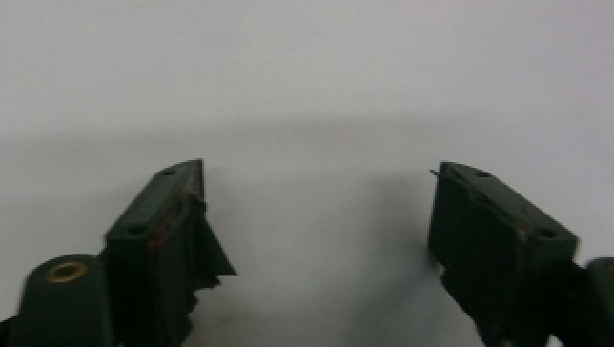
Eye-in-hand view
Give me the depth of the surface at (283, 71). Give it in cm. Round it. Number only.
15
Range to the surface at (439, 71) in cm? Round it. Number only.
16
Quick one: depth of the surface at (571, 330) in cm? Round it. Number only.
7
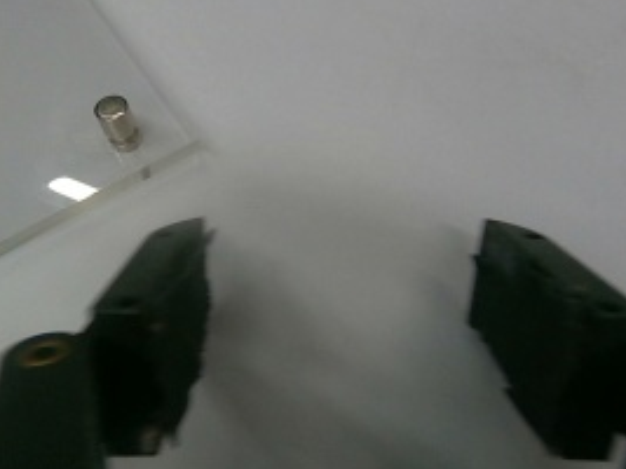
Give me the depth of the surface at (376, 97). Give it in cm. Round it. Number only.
15
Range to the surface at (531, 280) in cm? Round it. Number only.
8
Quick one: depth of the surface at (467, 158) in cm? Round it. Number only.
14
